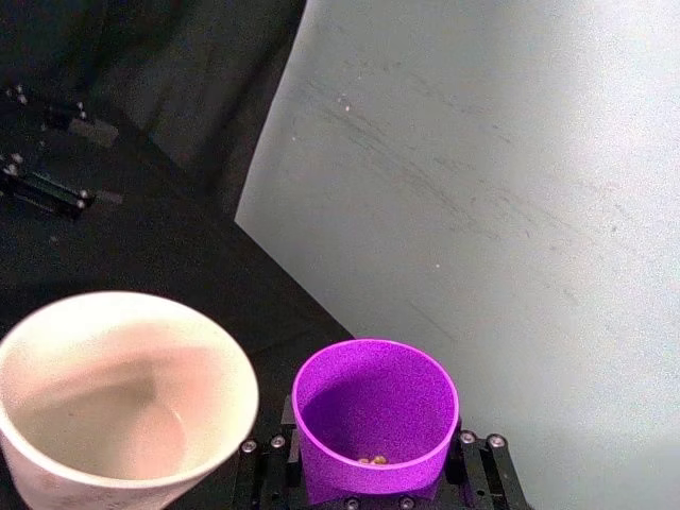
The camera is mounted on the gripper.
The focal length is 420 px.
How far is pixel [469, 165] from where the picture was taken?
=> 27.7 in
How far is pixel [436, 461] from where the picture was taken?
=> 4.8 in
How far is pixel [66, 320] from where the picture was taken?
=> 9.7 in
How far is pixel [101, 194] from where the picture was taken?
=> 12.3 in
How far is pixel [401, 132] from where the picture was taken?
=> 30.0 in
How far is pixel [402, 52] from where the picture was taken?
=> 29.4 in
